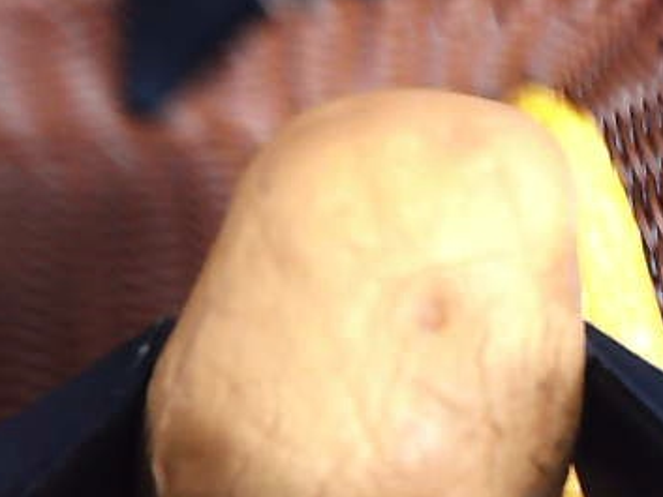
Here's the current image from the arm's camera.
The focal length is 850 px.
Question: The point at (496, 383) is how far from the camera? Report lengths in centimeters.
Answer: 9.8 centimeters

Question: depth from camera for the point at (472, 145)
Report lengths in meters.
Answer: 0.109 meters

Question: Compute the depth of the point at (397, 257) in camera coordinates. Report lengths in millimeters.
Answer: 100 millimeters

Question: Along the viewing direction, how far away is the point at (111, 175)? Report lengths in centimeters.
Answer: 27.2 centimeters

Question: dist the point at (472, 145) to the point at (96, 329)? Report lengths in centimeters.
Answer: 17.6 centimeters

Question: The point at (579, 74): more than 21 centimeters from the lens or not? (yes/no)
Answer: Yes

